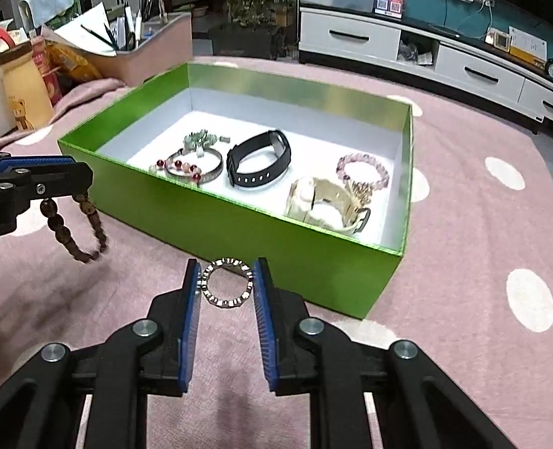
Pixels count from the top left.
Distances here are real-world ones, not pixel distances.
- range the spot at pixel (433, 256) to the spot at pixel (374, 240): 0.058 m
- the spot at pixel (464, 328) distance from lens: 0.200 m
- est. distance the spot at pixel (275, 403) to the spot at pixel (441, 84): 1.941 m
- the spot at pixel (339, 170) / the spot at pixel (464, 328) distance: 0.192 m
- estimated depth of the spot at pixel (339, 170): 0.309 m
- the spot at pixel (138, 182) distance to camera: 0.196 m
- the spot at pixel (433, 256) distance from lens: 0.247 m
